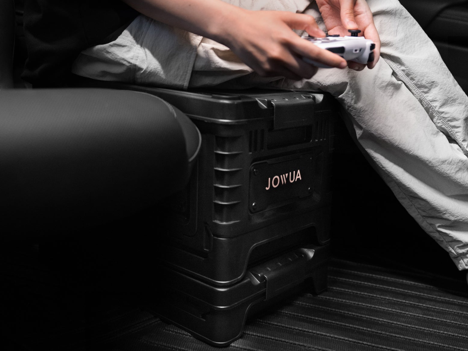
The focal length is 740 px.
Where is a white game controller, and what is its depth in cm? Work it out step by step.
Pixel: (345, 47)
Edges: (303, 38), (374, 49)
Size in pixels = sqrt((374 - 303)^2 + (49 - 38)^2) = 72 px
Physical size: about 9.3 cm
Depth = focal length * physical size / size in pixels = 740 * 9.3 / 72 = 95.6 cm
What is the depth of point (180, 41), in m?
1.051
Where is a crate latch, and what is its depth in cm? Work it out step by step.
Pixel: (281, 272)
Edges: (253, 283), (313, 255)
Size in pixels = sqrt((313 - 253)^2 + (283 - 255)^2) = 66 px
Physical size: about 10.4 cm
Depth = focal length * physical size / size in pixels = 740 * 10.4 / 66 = 116.6 cm
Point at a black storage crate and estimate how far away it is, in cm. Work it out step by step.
Pixel: (245, 208)
Edges: (210, 343), (279, 92)
Size in pixels = sqrt((279 - 210)^2 + (343 - 92)^2) = 260 px
Physical size: about 38.8 cm
Depth = focal length * physical size / size in pixels = 740 * 38.8 / 260 = 110.4 cm
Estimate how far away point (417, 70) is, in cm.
113.4
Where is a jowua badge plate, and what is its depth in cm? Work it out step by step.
Pixel: (280, 180)
Edges: (249, 195), (313, 164)
Size in pixels = sqrt((313 - 249)^2 + (195 - 164)^2) = 71 px
Physical size: about 10.9 cm
Depth = focal length * physical size / size in pixels = 740 * 10.9 / 71 = 113.6 cm
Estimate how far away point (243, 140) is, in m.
1.046
